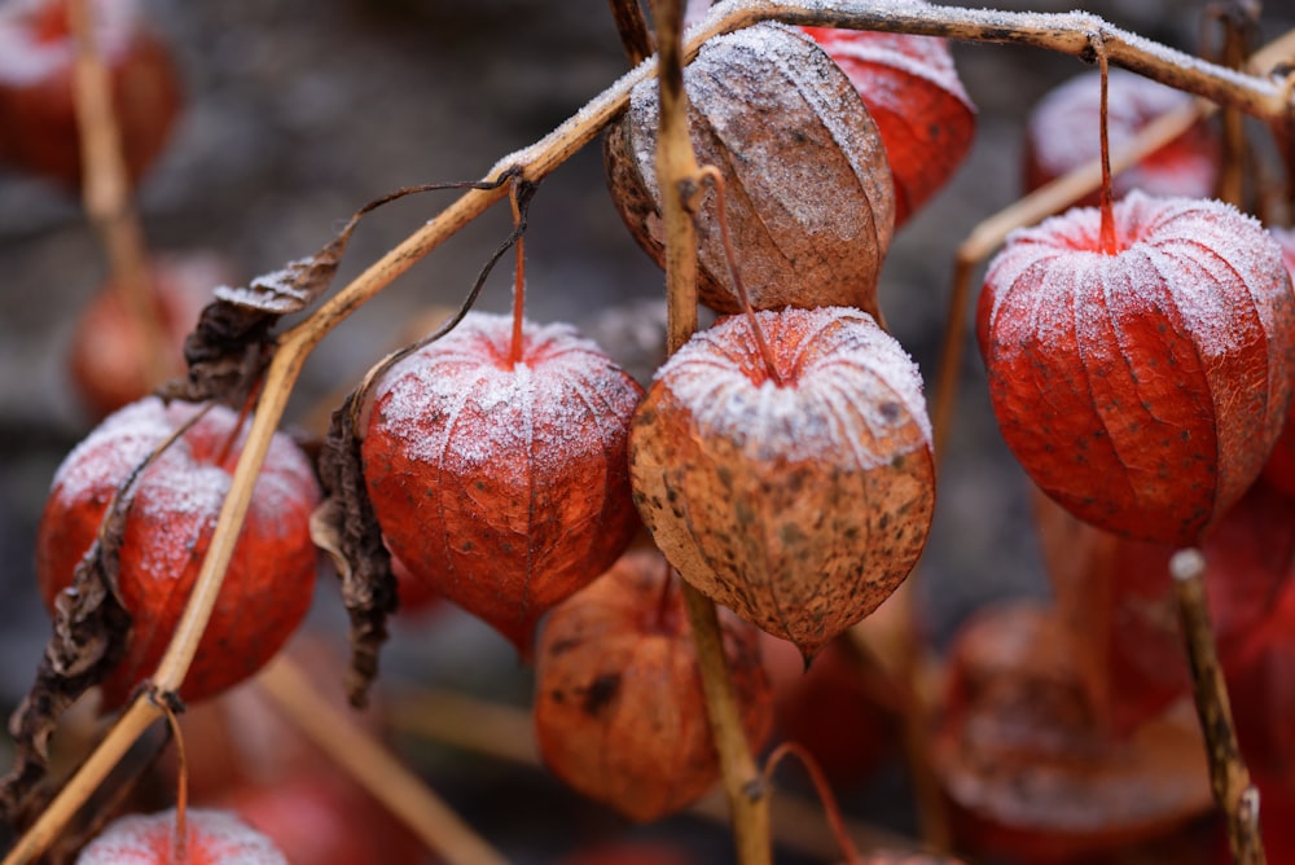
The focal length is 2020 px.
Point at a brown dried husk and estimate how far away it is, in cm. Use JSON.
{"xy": [788, 469], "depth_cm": 28.5}
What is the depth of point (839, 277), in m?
0.316
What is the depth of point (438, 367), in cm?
32.0
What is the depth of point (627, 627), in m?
0.356
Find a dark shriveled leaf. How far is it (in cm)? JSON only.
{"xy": [355, 547], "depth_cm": 33.1}
